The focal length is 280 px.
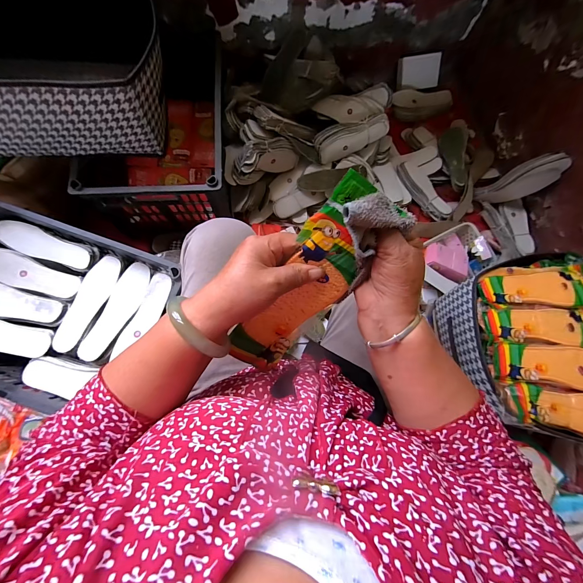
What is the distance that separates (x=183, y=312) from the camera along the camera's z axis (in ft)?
0.824

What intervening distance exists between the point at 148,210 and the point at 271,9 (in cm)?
66.7

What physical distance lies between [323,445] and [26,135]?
0.782m

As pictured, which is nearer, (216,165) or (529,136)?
(216,165)

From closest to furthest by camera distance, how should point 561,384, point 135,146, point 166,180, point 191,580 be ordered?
point 191,580 < point 561,384 < point 135,146 < point 166,180

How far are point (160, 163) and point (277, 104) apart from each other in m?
0.426

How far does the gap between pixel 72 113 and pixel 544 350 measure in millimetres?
976

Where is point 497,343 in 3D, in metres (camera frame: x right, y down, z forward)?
(0.382, 0.097, 0.516)

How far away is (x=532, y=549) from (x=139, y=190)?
79.0 cm

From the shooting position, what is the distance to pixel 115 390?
25.5 centimetres

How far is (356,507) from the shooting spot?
0.169 m

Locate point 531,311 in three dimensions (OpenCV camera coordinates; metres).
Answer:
(0.466, 0.040, 0.541)

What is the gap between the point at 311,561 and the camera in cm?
15.3

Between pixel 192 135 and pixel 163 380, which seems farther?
pixel 192 135

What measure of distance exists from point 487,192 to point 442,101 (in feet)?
1.398

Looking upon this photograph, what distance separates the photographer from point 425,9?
0.908m

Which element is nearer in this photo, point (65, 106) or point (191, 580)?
point (191, 580)

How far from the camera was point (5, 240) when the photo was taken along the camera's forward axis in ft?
2.065

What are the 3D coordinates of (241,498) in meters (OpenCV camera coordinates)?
(-0.031, 0.129, 0.173)

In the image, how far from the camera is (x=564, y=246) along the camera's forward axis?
871mm

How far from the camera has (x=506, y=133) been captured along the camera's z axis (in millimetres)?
984

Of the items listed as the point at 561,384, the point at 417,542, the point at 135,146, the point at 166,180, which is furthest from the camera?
the point at 166,180

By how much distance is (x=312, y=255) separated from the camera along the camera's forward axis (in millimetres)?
268
